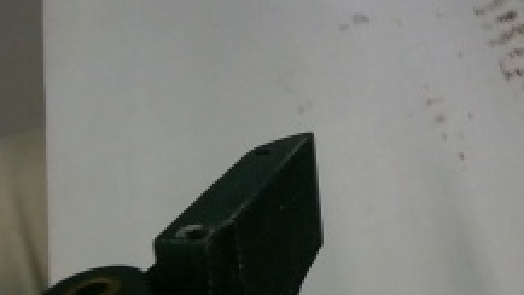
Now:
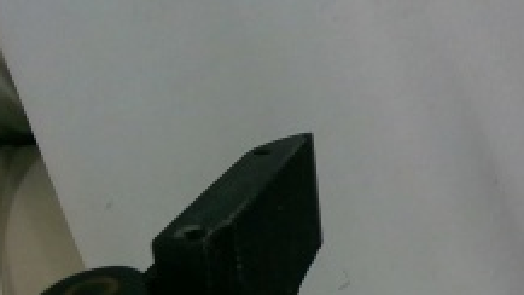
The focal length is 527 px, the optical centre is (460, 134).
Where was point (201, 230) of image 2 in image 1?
on the gripper
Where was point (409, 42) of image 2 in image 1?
out of view
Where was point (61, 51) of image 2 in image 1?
out of view
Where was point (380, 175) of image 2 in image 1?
out of view
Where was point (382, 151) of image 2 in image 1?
out of view
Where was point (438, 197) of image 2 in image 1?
out of view
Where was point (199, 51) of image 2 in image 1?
out of view
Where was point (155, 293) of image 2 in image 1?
on the gripper
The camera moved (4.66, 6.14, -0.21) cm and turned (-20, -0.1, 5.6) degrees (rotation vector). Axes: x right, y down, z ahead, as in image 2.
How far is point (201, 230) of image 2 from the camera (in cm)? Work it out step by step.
In image 1: it moves with the camera, so can't triangulate
Depth: about 6.7 cm
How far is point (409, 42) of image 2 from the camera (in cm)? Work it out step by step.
In image 1: out of view, so can't triangulate
Depth: about 23.1 cm
